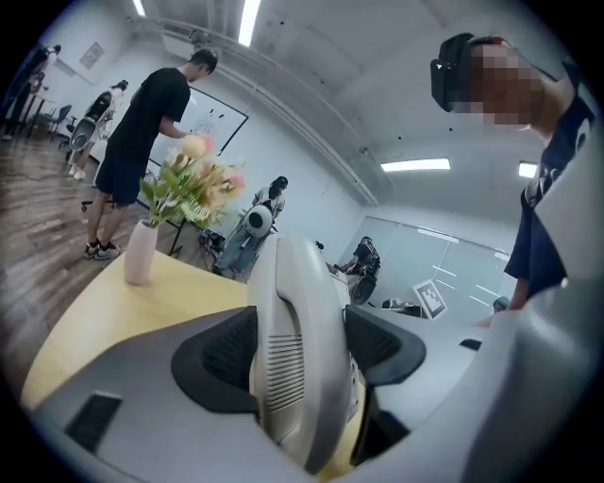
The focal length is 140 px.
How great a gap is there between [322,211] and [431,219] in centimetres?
254.7

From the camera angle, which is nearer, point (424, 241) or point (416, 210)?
point (424, 241)

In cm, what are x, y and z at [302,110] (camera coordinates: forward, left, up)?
(263.0, -2.0, 297.8)

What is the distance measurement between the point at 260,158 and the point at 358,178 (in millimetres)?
2262

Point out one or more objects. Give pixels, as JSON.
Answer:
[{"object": "whiteboard", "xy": [209, 115]}]

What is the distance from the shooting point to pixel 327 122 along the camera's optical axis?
112.06 inches

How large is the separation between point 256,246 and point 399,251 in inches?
111.63

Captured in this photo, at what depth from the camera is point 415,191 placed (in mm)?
2958

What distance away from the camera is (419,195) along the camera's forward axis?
9.324ft

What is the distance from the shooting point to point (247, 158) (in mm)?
2616

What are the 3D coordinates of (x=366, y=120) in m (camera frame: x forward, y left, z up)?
(2.443, -1.437, 2.644)

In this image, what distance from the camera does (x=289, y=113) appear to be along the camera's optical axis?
7.152 ft

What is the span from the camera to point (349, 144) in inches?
125.39

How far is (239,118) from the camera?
1.12 m

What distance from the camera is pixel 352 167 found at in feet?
11.31

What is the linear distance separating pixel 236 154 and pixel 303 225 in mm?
2198
